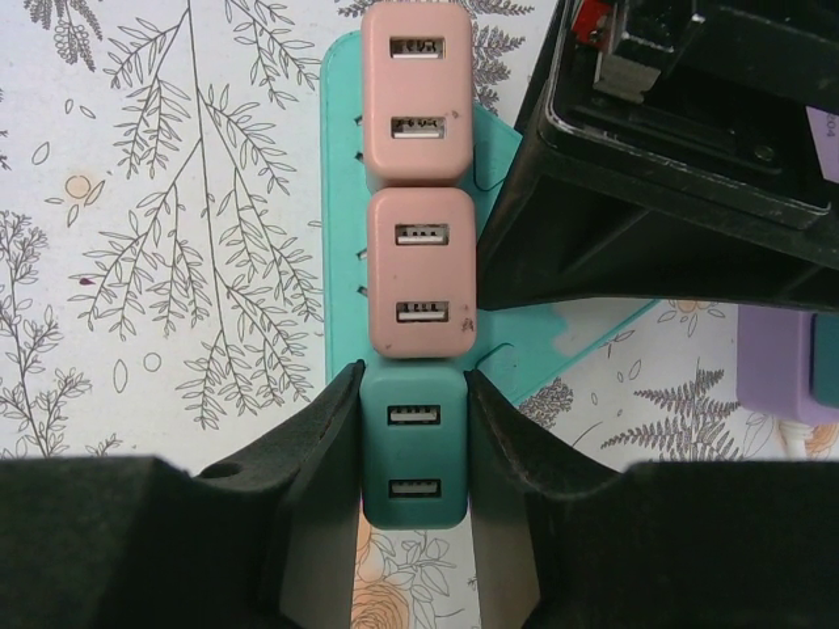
teleop here, will the pink USB plug located at (421, 228) fit between the pads at 6.1 cm open? Answer yes or no.
Yes.

Along whichever side is longest, how long is the pink USB plug located at (421, 228)? In centimetres, please.
3.8 cm.

Tell me how far into the scene the pink USB plug located at (421, 228) sits, measured from the camera. In centimetres, please.
11.8 cm.

How far from the teal plug located at (414, 488) is the pink USB plug located at (421, 228)? In centimetres, please.
6.0 cm.

